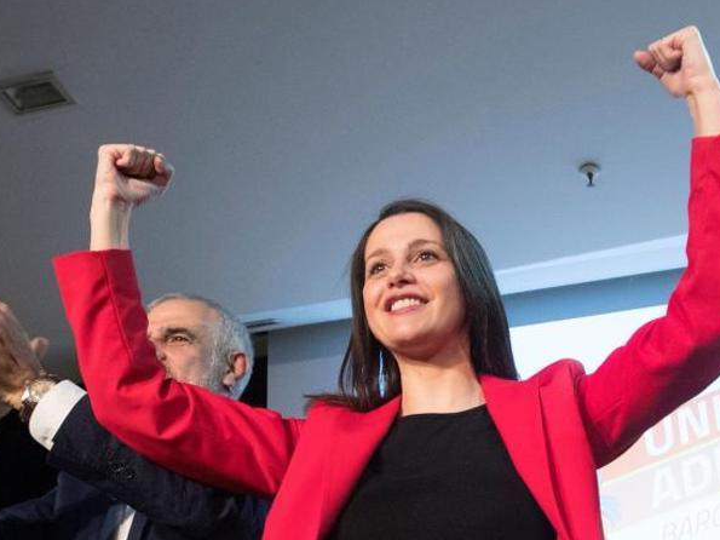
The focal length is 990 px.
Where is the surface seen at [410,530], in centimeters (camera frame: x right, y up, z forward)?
(6, -30, 115)

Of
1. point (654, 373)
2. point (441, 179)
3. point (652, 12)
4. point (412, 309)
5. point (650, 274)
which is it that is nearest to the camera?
point (654, 373)

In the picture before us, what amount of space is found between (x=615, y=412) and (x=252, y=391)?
5285 mm

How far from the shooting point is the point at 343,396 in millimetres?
1415

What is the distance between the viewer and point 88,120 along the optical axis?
3.60 m

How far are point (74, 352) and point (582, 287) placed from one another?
309cm

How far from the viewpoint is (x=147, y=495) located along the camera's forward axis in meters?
1.28

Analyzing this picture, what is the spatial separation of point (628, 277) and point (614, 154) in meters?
1.34

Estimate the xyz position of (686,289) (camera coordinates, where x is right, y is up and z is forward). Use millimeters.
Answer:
(370, -23, 1100)

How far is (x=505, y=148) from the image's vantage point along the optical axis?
381 cm

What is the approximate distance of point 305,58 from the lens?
3262 mm

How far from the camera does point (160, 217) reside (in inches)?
172

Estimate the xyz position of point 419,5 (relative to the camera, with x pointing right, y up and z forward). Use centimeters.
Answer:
(18, 80, 299)

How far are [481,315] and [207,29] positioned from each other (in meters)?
2.01

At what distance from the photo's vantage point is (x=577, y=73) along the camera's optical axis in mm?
3349

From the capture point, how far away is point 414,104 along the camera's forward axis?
139 inches

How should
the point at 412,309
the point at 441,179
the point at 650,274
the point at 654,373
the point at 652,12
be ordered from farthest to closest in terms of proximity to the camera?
the point at 650,274
the point at 441,179
the point at 652,12
the point at 412,309
the point at 654,373

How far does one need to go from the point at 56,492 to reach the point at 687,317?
3.76ft

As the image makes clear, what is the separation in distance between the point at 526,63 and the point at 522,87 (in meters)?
0.14

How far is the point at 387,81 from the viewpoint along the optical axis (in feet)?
11.1

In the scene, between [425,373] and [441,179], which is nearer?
[425,373]

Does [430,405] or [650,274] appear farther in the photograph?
[650,274]

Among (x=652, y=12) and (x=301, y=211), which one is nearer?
(x=652, y=12)
